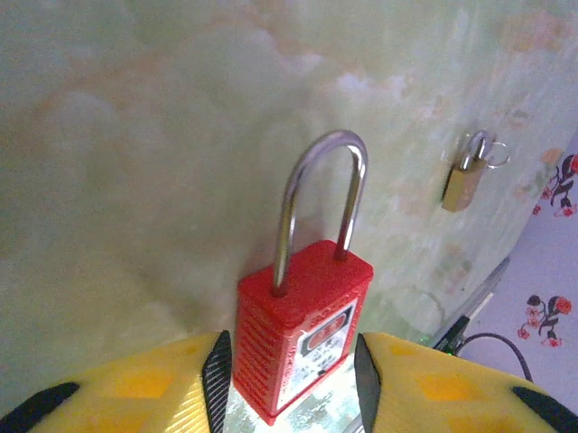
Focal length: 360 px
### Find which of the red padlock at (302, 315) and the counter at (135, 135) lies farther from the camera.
The red padlock.

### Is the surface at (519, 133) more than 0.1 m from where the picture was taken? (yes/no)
Yes.

